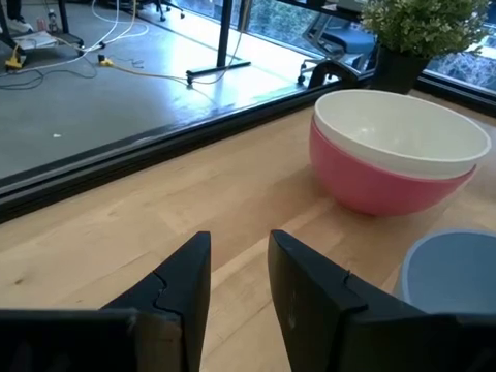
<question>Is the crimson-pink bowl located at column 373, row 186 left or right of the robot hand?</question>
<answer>Right, no doubt.</answer>
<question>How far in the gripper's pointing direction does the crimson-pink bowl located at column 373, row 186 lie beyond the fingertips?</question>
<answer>The crimson-pink bowl located at column 373, row 186 is 7.1 inches ahead.</answer>
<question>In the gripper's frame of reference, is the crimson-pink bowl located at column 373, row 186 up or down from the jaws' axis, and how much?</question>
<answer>Move the gripper 1.7 inches down.</answer>
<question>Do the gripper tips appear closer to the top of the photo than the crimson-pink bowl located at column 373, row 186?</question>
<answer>No.</answer>
